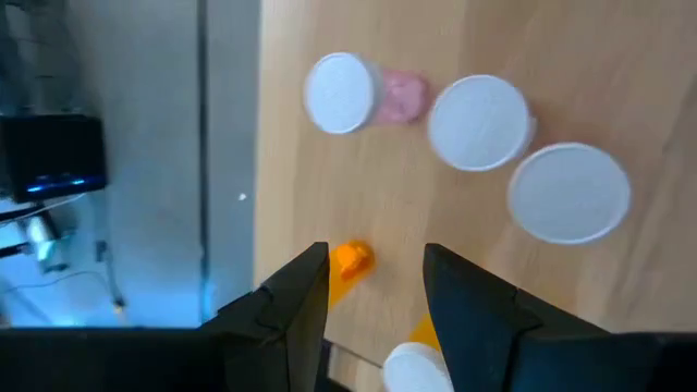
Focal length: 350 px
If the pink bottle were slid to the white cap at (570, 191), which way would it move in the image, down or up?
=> Down
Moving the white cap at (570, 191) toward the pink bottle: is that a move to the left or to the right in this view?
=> Left
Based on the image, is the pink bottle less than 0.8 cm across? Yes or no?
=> No
